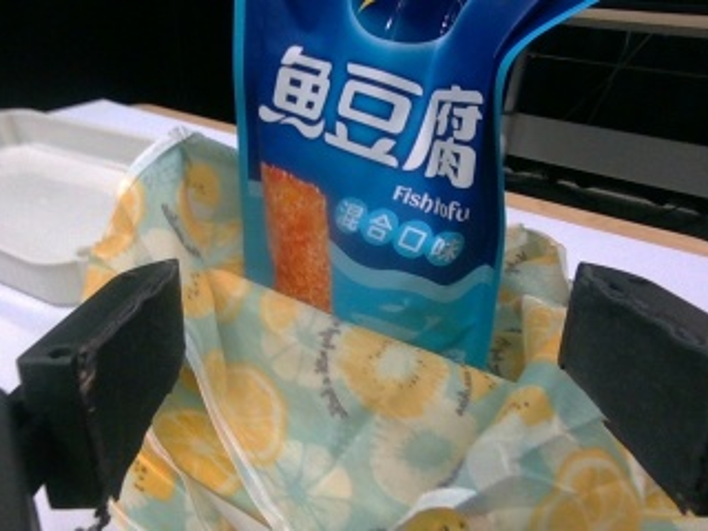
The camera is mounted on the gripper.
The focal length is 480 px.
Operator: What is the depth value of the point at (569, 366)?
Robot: 3.9 in
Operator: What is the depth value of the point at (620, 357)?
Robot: 3.3 in
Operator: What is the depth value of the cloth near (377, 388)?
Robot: 7.8 in
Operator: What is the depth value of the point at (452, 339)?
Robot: 9.1 in
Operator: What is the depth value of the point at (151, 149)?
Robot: 8.8 in
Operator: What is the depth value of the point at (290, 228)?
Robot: 9.3 in
